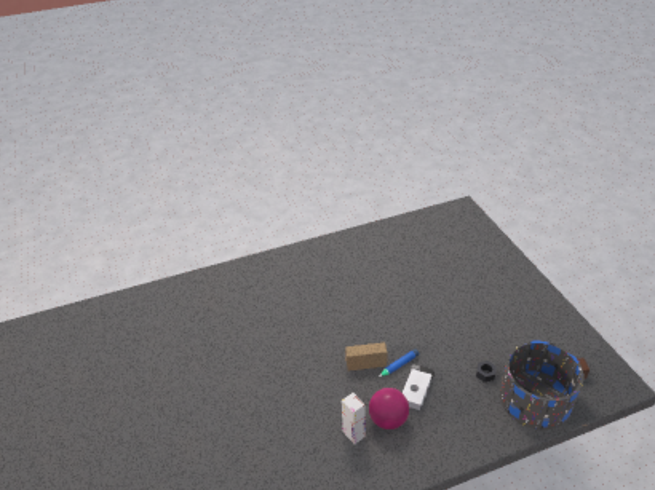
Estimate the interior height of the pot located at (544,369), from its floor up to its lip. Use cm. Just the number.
7.4
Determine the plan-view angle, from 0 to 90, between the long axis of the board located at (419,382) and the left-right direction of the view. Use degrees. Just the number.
67
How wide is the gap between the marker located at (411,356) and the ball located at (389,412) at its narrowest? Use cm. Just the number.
5.7
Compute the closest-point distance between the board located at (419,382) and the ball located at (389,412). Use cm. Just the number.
0.8
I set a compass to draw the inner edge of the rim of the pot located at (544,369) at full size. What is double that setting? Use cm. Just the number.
11.3
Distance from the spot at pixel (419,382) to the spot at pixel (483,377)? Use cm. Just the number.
11.4
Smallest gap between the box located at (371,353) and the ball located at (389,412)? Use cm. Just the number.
7.9
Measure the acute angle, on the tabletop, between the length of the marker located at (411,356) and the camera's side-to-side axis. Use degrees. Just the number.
36
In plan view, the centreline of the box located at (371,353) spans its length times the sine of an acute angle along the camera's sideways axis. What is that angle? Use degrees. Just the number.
86
